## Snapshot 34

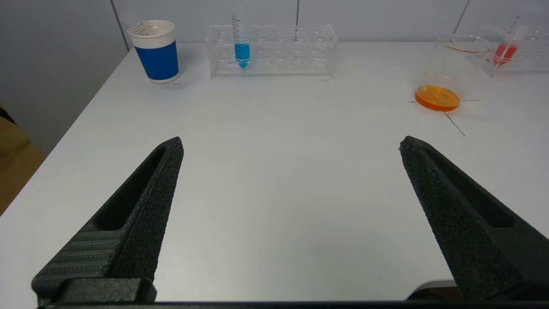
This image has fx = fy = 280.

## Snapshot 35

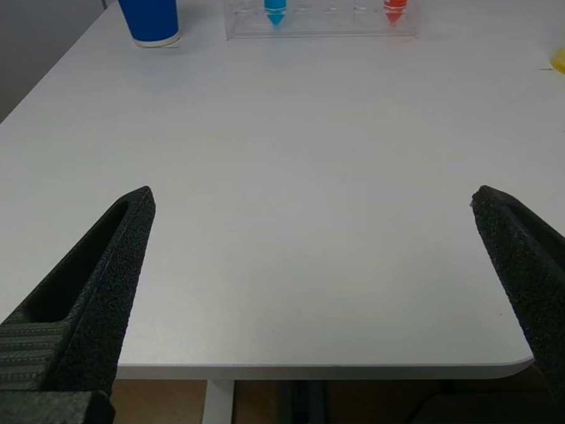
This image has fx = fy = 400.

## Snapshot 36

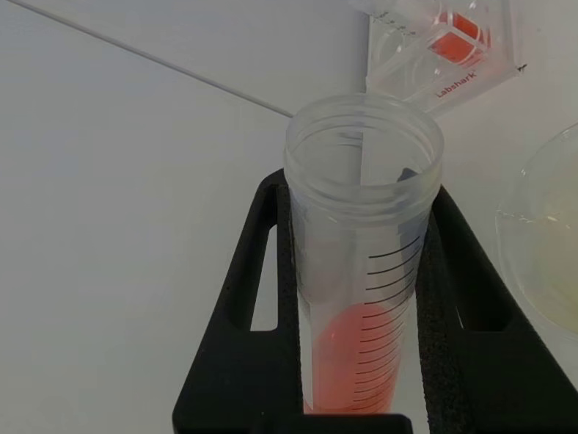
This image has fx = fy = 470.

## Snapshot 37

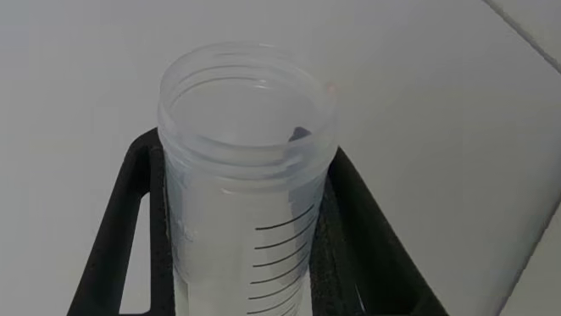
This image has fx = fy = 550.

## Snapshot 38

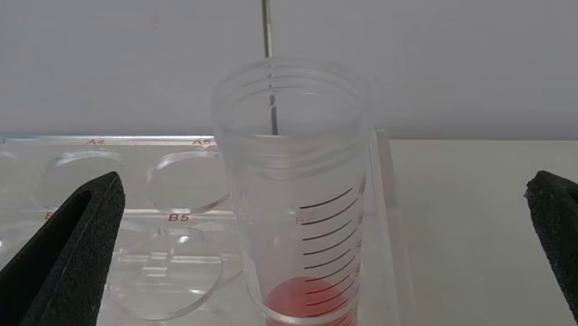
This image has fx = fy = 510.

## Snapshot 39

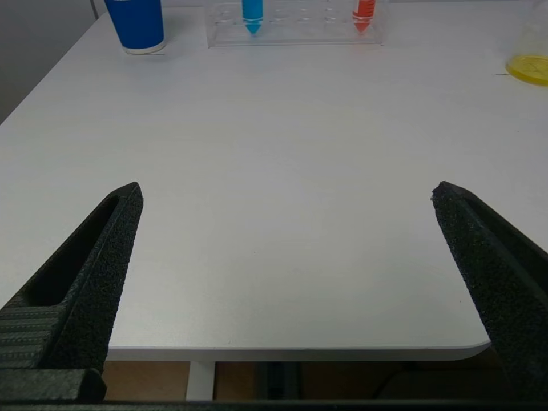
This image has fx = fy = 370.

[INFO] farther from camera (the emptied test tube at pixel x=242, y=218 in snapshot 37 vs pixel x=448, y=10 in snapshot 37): Pixel x=448, y=10 in snapshot 37
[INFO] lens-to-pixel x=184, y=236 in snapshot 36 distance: 37.7 centimeters
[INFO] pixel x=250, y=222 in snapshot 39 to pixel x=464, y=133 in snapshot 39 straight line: 25.0 centimeters
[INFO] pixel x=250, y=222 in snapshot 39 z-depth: 30.6 centimeters
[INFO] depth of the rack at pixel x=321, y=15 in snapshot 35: 56.4 centimeters
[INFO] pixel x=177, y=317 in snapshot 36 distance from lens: 35.8 centimeters
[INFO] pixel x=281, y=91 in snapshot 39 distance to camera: 44.2 centimeters
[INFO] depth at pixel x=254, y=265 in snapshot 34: 30.0 centimeters
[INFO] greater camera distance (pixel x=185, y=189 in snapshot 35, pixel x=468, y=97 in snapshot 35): Pixel x=468, y=97 in snapshot 35
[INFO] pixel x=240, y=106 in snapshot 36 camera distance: 43.3 centimeters
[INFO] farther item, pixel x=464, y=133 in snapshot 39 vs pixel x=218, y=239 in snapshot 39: Pixel x=464, y=133 in snapshot 39
